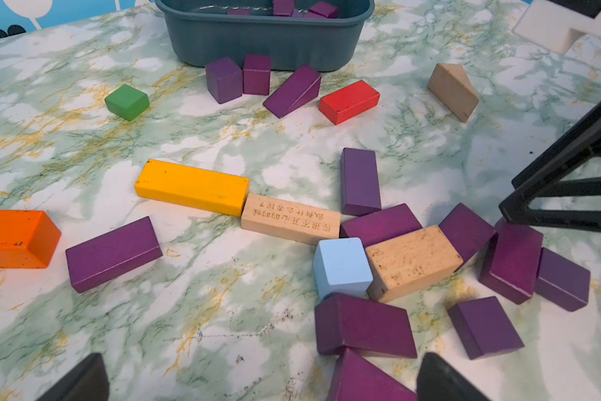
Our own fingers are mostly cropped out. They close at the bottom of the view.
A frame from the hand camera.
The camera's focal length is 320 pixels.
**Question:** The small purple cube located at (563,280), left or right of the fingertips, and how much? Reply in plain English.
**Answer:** 21.4 cm to the right or so.

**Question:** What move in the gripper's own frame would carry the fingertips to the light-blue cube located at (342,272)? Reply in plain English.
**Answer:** You'd move 5.6 cm to the right, 4.9 cm down and 9.7 cm forward.

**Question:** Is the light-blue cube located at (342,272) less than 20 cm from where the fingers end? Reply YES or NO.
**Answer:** YES.

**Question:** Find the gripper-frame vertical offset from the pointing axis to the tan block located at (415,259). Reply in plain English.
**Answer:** The up/down move of the end effector in its own frame that lines it up with the tan block located at (415,259) is 4.7 cm down.

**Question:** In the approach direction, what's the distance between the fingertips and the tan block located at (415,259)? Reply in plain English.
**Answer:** About 10.8 cm along the axis.

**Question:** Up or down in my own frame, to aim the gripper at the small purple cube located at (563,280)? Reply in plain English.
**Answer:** It's down in the gripper's frame.

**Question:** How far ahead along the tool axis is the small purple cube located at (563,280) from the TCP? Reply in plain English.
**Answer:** 10.7 cm along the approach axis.

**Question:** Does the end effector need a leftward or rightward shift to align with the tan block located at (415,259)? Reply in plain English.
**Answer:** Should be right.

